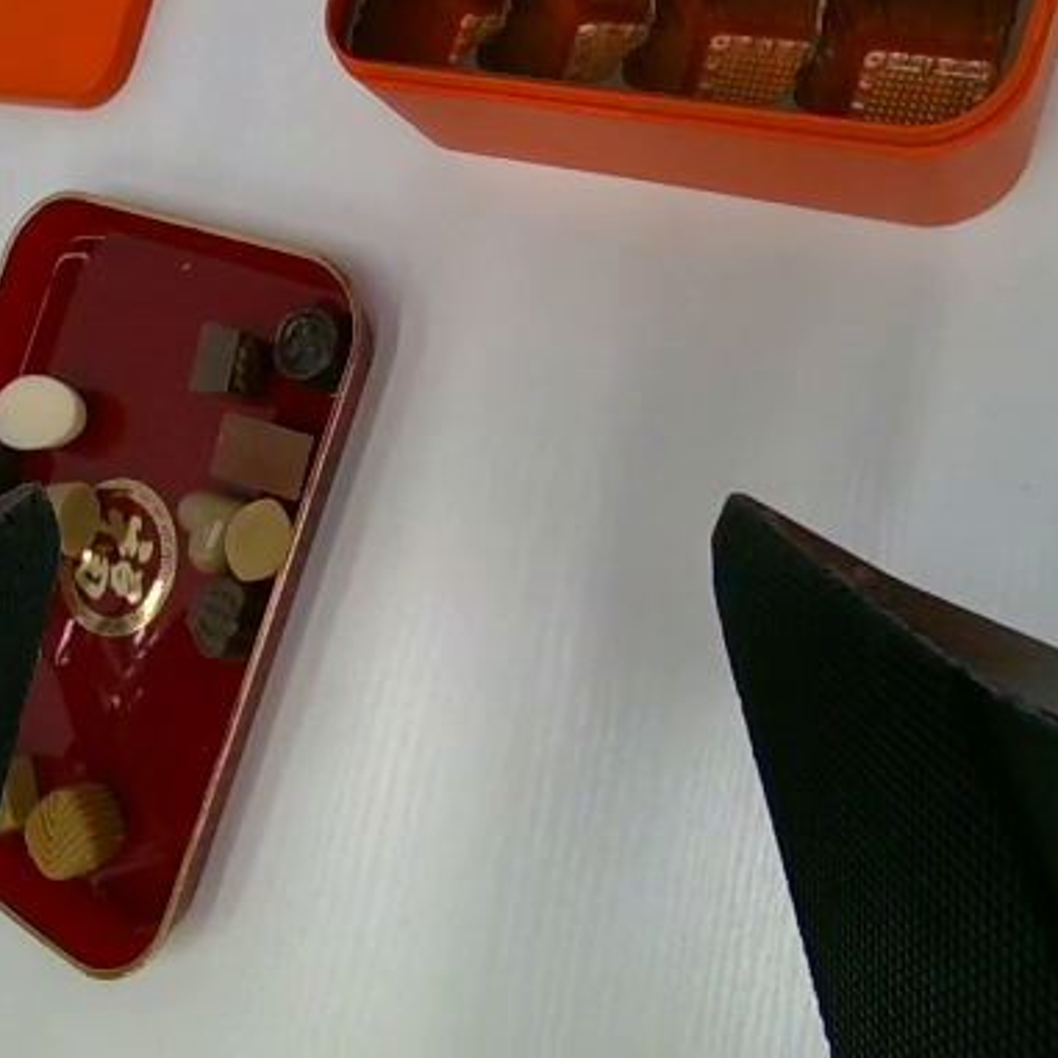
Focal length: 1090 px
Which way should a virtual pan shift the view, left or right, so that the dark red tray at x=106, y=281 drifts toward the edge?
Right
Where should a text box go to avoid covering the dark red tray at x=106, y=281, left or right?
Right
